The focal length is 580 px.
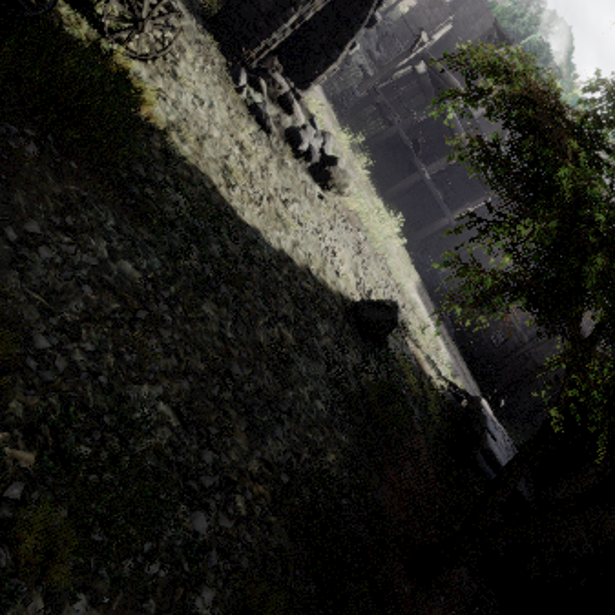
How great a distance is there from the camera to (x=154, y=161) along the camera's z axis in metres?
8.95

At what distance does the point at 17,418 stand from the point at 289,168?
34.7 feet

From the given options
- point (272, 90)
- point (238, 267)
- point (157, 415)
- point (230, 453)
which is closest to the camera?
point (157, 415)

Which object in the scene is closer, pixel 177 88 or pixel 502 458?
pixel 177 88

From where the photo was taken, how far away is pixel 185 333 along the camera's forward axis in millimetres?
7499

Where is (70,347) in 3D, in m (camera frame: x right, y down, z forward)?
(-2.23, 0.40, 5.80)

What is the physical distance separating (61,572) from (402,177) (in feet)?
85.9

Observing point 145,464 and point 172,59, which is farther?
point 172,59

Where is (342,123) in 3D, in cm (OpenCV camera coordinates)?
(157, -761, 2460)

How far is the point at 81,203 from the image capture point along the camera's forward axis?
7.11 m

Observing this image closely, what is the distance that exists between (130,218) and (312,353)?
4.02m

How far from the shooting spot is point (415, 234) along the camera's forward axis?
2640cm

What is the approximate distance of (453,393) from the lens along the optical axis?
17.9 metres

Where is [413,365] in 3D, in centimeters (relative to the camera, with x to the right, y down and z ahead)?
(294, 161, 1563)

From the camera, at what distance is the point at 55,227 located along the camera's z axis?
6559mm

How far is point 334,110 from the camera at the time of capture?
998 inches

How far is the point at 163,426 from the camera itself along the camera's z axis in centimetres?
629

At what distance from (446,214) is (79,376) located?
73.6 ft

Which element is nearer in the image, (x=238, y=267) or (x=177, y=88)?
(x=238, y=267)

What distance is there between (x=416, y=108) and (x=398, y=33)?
22.5m

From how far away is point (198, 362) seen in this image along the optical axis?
740 cm

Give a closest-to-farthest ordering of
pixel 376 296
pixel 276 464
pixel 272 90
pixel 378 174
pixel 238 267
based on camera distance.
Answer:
pixel 276 464, pixel 238 267, pixel 272 90, pixel 376 296, pixel 378 174

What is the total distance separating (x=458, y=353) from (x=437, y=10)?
41.9 metres
